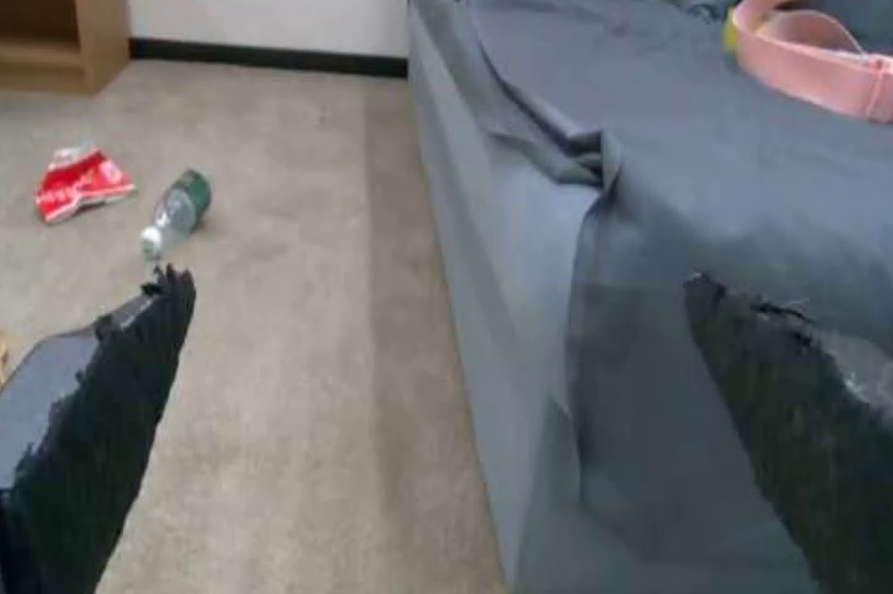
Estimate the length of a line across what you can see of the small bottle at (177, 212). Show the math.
Physical size ~ 14.7 cm
Edges: (143, 251), (207, 179)
Apparent size = sqrt((207 - 143)**2 + (251 - 179)**2) = 96 px
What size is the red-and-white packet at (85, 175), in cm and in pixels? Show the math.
Physical size ~ 14.3 cm
Edges: (35, 194), (116, 164)
Apparent size = sqrt((116 - 35)**2 + (194 - 164)**2) = 86 px
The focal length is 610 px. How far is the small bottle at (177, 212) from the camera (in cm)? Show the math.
Depth = focal length * physical size / apparent size = 610 * 14.7 / 96 = 93.4 cm
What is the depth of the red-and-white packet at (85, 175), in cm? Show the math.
Depth = focal length * physical size / apparent size = 610 * 14.3 / 86 = 101.4 cm
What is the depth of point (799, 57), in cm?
65.6
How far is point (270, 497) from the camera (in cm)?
61.8
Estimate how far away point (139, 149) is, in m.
1.275
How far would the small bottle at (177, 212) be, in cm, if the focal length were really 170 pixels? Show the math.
Depth = focal length * physical size / apparent size = 170 * 14.7 / 96 = 26.0 cm
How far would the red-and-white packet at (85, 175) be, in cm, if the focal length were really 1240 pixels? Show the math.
Depth = focal length * physical size / apparent size = 1240 * 14.3 / 86 = 206.2 cm
